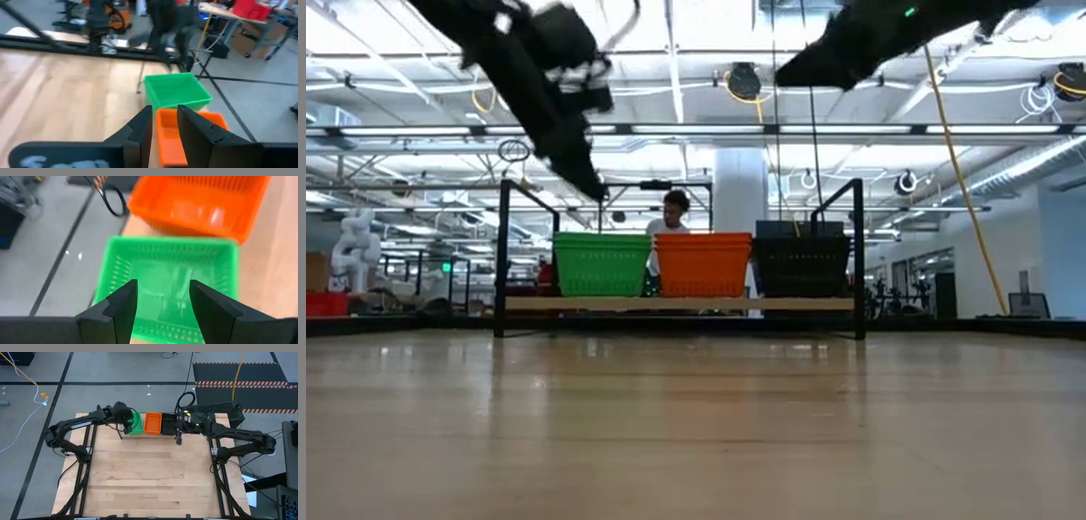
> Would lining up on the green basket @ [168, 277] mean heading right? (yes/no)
Yes.
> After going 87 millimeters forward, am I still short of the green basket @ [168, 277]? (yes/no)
Yes.
